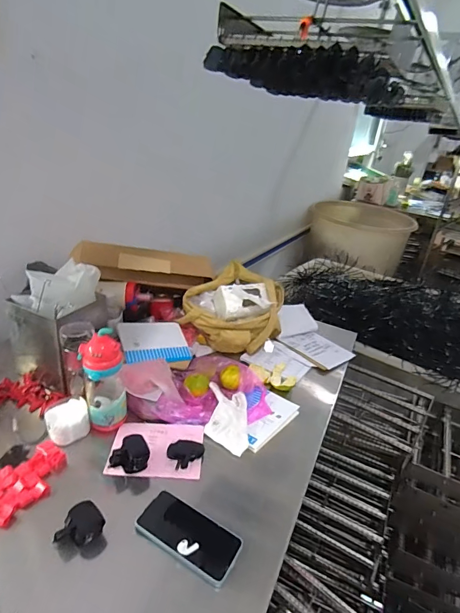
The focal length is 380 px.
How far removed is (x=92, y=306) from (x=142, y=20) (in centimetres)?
90.1

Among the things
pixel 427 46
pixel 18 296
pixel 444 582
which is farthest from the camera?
pixel 427 46

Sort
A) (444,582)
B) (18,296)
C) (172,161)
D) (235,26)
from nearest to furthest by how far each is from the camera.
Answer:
(235,26)
(18,296)
(444,582)
(172,161)

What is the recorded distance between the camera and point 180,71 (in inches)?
51.24

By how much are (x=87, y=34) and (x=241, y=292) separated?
0.82 metres

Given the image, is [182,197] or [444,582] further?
[182,197]

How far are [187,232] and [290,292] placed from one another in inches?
20.46

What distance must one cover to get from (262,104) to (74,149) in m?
0.82

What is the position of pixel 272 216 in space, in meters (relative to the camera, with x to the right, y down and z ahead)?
(0.256, -0.540, 2.261)

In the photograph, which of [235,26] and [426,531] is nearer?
[235,26]

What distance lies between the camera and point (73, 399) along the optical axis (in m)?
0.78

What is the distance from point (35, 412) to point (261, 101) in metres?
1.41

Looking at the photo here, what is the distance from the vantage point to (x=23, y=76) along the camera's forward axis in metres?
0.93

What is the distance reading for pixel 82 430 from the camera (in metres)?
0.75

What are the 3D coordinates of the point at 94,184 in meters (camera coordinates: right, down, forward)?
(-0.444, -0.401, 1.241)

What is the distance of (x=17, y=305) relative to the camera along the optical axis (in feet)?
2.65

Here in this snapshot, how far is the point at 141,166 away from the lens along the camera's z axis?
1.36 metres

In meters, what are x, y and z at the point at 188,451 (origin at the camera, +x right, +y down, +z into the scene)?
(-0.081, 0.283, 0.728)

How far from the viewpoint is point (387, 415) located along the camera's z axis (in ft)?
3.46

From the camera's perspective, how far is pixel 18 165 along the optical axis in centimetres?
99.1

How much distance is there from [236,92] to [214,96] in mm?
102

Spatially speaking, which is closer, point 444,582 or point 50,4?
point 50,4

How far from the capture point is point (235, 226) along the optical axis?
176.0cm
